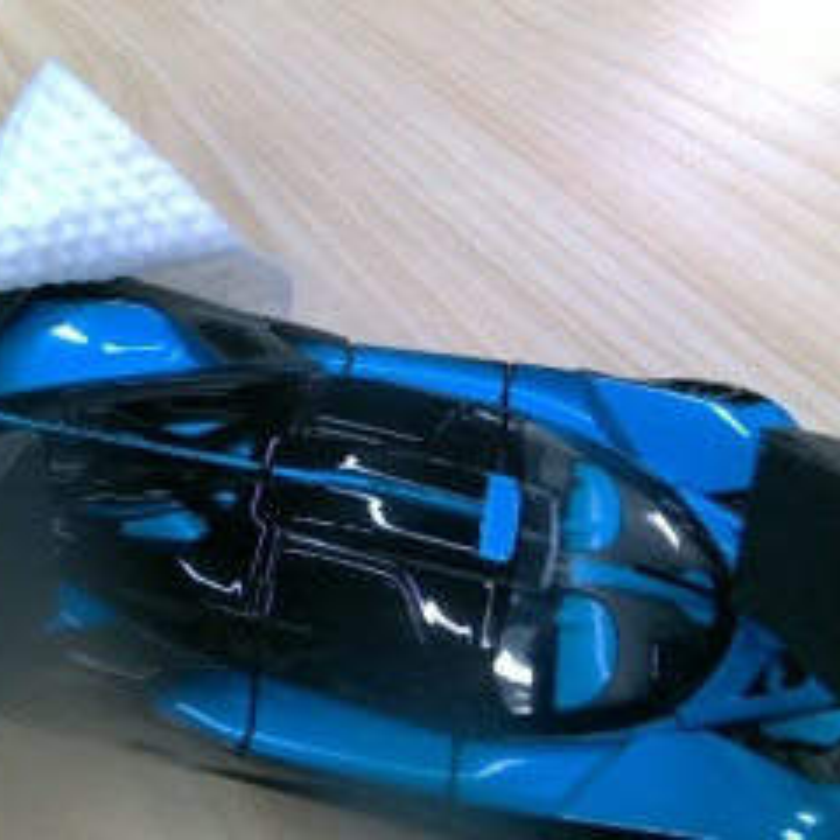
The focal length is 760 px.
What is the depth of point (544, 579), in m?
0.092
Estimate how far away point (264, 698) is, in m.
0.089
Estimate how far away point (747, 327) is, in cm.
14.8
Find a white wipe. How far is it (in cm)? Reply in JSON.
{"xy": [64, 208], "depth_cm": 11.2}
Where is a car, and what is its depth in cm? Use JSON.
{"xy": [393, 544], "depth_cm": 8.9}
